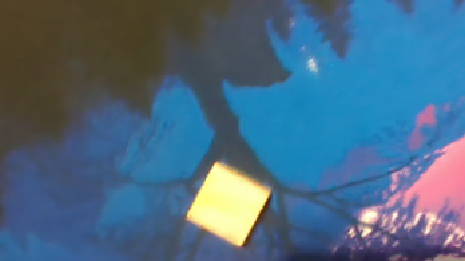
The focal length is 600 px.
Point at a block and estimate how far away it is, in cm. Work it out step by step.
Position in the image: (225, 210)
Edge pixels: (213, 234), (243, 176)
Size in the image = √((243 - 213)² + (234 - 176)²) = 65 px
Physical size ≈ 3.1 cm
Distance from the camera = focal length · physical size / size in the image = 600 · 3.1 / 65 = 28.6 cm
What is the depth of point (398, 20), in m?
0.307
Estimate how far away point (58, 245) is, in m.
0.323
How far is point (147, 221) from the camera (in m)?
0.319
